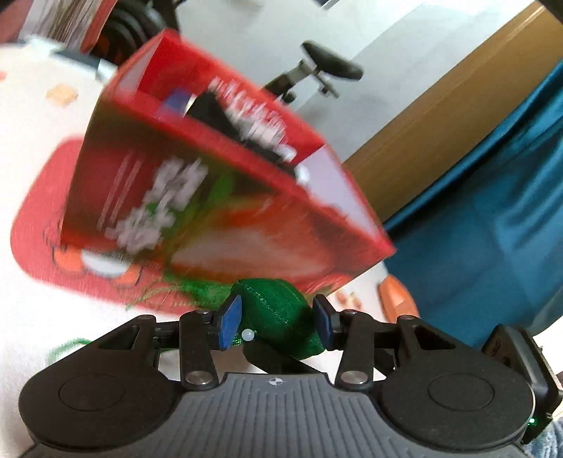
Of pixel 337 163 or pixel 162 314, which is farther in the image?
pixel 337 163

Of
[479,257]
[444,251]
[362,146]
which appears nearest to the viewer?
[479,257]

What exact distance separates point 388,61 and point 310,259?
39.05 inches

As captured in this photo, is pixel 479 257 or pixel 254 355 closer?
pixel 254 355

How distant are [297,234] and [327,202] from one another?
0.496 feet

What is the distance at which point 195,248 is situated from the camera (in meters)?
0.18

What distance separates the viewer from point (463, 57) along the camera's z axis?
518mm

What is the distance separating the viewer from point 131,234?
0.512 feet

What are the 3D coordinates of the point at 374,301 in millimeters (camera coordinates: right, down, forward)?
(183, 120, 460)

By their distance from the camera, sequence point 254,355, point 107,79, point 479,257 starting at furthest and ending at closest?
point 479,257, point 107,79, point 254,355

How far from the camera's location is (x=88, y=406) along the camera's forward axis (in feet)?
0.12

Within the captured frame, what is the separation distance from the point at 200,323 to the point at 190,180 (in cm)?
8.3

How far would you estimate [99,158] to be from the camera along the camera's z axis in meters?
0.11

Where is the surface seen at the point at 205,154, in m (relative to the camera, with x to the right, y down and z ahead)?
(-0.038, -0.043, 0.129)

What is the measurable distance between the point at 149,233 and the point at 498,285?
2.146 ft

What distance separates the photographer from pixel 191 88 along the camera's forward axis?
0.28m

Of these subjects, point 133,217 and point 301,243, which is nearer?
point 133,217

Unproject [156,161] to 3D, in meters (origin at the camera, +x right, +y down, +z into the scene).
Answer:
(-0.063, -0.039, 0.123)

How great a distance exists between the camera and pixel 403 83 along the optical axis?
0.70 meters

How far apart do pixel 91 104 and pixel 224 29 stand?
2.993 feet

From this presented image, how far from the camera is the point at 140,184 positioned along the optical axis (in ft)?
0.43

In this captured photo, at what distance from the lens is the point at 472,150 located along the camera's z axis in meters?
0.74

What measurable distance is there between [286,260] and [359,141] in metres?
0.69
